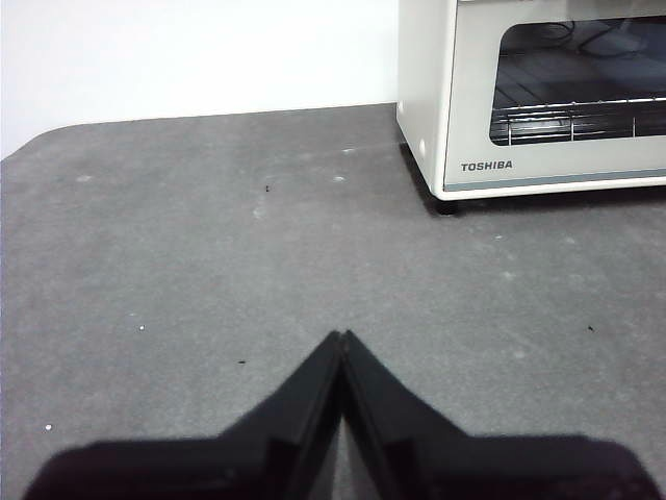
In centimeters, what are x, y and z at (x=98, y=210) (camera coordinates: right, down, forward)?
(-23.5, -3.9, 46.1)

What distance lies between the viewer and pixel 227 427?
244 millimetres

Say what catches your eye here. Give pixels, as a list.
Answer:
- oven (537,94)

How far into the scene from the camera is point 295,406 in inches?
3.50

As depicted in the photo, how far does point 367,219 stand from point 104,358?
0.767 feet

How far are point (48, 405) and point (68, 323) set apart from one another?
7.3 cm

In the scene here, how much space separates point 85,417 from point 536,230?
1.134 feet

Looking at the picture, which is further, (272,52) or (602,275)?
(272,52)

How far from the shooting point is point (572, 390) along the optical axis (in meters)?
0.26

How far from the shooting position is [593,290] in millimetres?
325

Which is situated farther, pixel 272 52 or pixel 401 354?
pixel 272 52

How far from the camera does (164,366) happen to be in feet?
0.94

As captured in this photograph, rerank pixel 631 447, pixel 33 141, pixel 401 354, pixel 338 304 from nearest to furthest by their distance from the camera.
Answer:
pixel 631 447 → pixel 401 354 → pixel 338 304 → pixel 33 141

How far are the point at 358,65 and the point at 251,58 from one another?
150 mm

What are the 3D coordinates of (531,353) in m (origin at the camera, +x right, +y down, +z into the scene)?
(0.112, 0.061, 0.279)

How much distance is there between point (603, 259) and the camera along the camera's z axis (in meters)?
0.35

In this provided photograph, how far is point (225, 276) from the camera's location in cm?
35.9

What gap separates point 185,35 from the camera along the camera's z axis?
63.6 centimetres
